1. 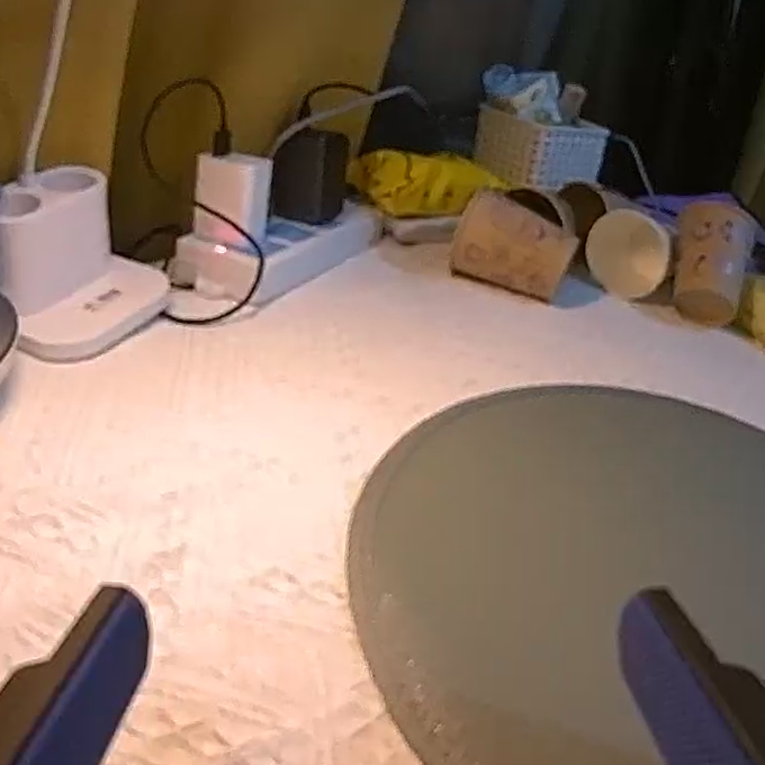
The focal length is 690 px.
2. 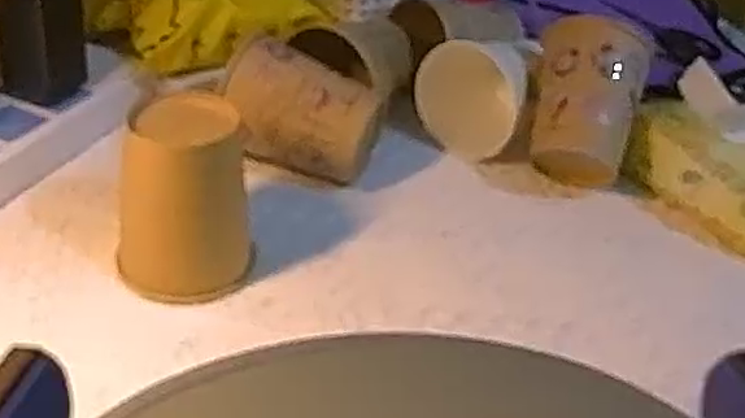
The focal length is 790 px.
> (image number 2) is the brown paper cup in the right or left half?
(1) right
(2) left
(2) left
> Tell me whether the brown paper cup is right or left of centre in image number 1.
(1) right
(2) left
(1) right
